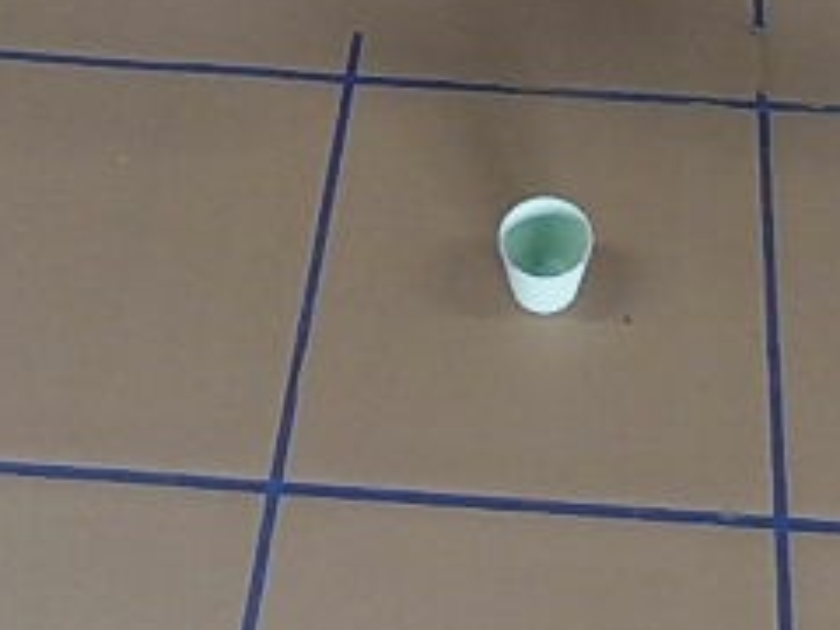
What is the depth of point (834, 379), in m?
1.077
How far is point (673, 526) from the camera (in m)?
1.005
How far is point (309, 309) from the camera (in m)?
1.115
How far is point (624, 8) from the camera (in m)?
1.309
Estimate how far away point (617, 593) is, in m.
0.979
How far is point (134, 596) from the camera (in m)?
0.977
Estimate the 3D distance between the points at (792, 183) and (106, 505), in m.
0.648
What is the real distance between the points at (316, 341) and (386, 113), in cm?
24.2
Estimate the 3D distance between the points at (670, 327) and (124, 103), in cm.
55.9
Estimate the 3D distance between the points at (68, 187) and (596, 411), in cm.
52.4
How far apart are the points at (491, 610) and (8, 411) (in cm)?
42.8
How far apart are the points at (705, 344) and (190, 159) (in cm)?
49.8
